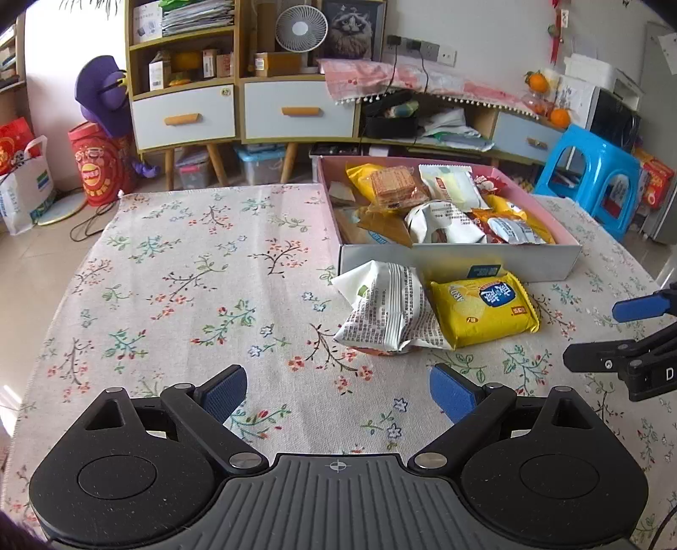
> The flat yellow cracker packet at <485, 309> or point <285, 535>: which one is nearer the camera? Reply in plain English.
In the depth comparison of the flat yellow cracker packet at <485, 309> and point <285, 535>, the closer one is point <285, 535>.
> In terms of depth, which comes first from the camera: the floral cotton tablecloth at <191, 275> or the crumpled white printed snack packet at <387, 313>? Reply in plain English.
Looking at the floral cotton tablecloth at <191, 275> and the crumpled white printed snack packet at <387, 313>, what sits nearer the lens is the crumpled white printed snack packet.
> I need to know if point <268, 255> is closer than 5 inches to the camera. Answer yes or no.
No
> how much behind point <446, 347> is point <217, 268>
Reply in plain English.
The depth of point <217, 268> exceeds that of point <446, 347> by 3.0 inches.
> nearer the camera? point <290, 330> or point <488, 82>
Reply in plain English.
Of point <290, 330> and point <488, 82>, the lower depth value goes to point <290, 330>.
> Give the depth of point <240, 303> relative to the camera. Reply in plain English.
The scene depth at point <240, 303> is 9.2 inches.
